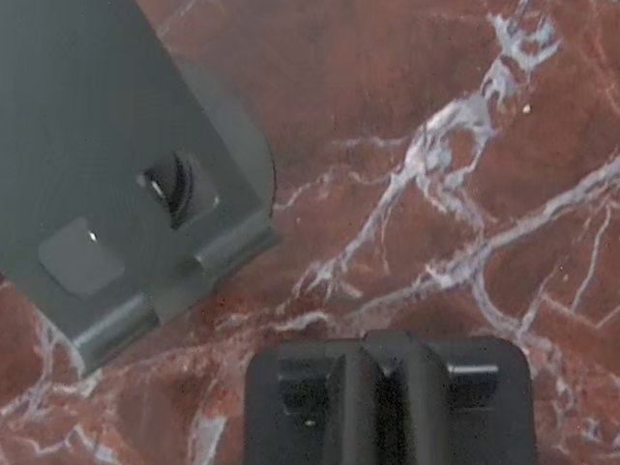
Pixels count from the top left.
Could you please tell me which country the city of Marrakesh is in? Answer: Marrakesh is in Morocco.
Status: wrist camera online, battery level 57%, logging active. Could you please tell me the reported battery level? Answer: It's 57%.
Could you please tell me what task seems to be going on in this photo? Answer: The camera seems to be moving near a dark grey, stand-like object, perhaps to handle it, though the exact task isn't clear.
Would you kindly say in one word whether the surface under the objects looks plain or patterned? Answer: Patterned
If I drew a straight line from the black stand at 386,454 to the spot at pixel 430,132, how long would it be in centimetres? Answer: 10.9 cm
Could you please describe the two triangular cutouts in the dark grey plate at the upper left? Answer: The cutouts in that plate are actually roughly square with rounded corners, not triangular.
